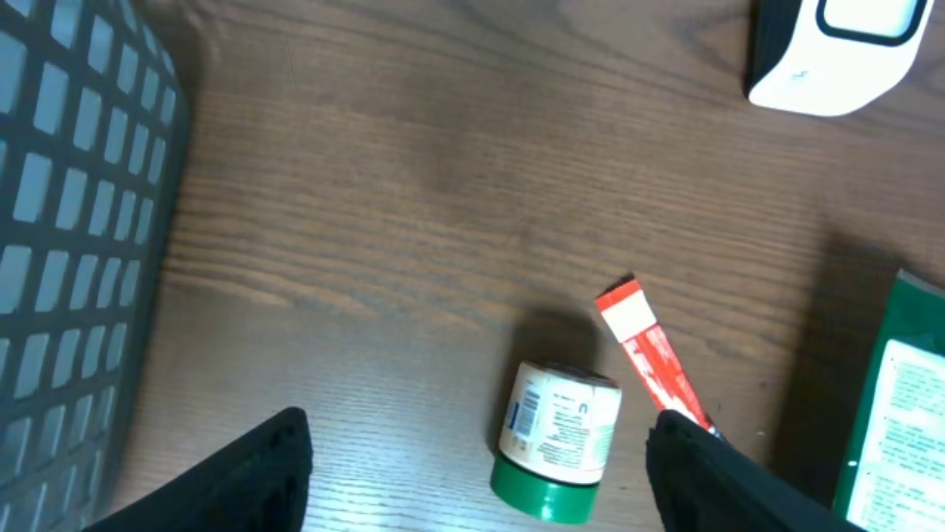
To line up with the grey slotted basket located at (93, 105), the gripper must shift left.
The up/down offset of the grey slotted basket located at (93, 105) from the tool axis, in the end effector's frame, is 4.3 centimetres up.
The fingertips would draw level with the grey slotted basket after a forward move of 15.1 centimetres.
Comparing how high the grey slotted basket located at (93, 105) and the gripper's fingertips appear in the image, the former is higher.
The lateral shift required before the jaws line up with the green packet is 25.2 centimetres to the right.
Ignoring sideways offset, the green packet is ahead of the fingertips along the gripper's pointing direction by 12.9 centimetres.
